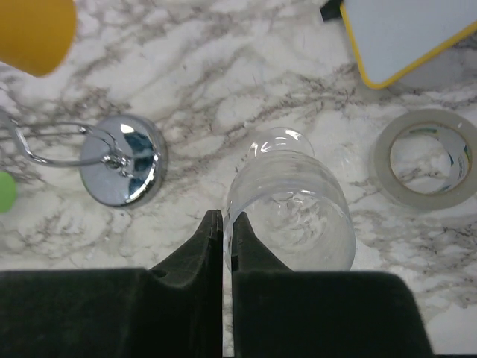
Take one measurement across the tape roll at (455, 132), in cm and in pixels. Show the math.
True span ≈ 10.7 cm
Edge pixels: (423, 110), (423, 209)
Span in pixels = 209 - 110 = 99 px
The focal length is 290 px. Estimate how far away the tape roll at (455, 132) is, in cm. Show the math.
Depth = focal length · true span / span in pixels = 290 · 10.7 / 99 = 31.3 cm
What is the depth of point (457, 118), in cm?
30.2
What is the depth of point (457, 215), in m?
0.335
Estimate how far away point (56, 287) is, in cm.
3.2
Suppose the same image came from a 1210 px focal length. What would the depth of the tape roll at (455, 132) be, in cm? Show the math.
Depth = focal length · true span / span in pixels = 1210 · 10.7 / 99 = 130.8 cm
